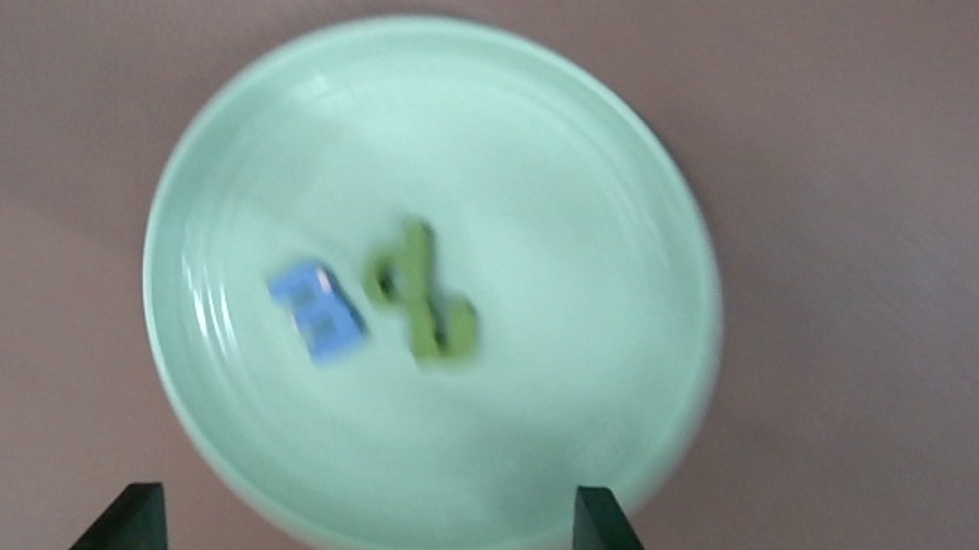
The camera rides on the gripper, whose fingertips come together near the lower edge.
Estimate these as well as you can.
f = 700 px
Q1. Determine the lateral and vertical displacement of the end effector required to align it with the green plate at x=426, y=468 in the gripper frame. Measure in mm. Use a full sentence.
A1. The in-plane displacement from the gripper axis to the green plate at x=426, y=468 amounts to 15 mm right and 29 mm down.

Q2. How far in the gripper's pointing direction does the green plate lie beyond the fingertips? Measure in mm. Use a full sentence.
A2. Measured along the approach axis, the fingertips are short of the green plate by 107 mm.

